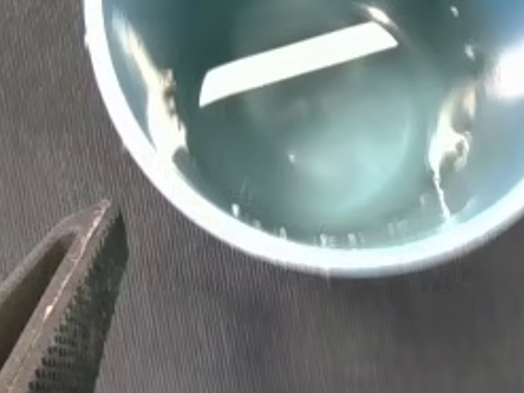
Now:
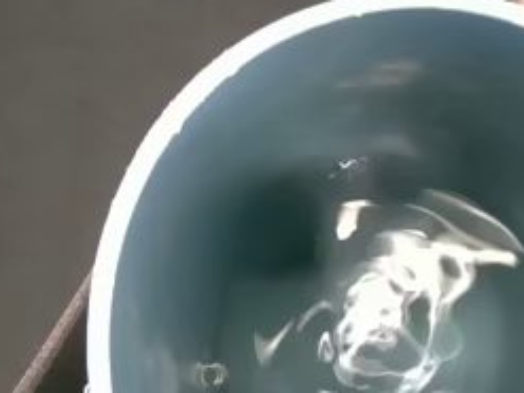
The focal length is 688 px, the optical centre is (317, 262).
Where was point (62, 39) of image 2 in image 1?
out of view
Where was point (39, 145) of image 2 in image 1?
out of view
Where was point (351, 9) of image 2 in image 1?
out of view
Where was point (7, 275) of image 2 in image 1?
out of view
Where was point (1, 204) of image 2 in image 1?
out of view
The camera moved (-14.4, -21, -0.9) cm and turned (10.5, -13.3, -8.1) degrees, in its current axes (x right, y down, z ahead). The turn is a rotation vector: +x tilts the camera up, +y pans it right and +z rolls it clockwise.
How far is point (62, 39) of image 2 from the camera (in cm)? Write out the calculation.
In image 1: out of view, so can't triangulate
Depth by eye ≈ 29.6 cm
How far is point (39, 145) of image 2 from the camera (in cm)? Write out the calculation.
In image 1: out of view, so can't triangulate
Depth by eye ≈ 29.0 cm
